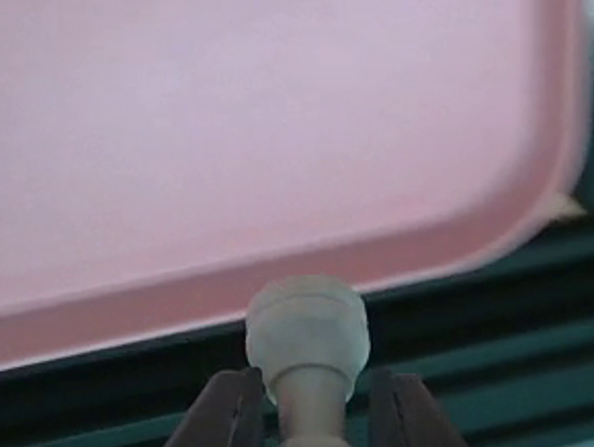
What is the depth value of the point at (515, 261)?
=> 23.8 centimeters
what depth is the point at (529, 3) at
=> 17.7 centimeters
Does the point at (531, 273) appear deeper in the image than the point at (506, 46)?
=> Yes
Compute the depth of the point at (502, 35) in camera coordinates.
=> 18.1 centimeters
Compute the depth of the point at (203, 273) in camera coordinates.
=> 20.6 centimeters
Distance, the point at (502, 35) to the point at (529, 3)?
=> 0.9 centimeters
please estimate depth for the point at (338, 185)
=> 19.8 centimeters
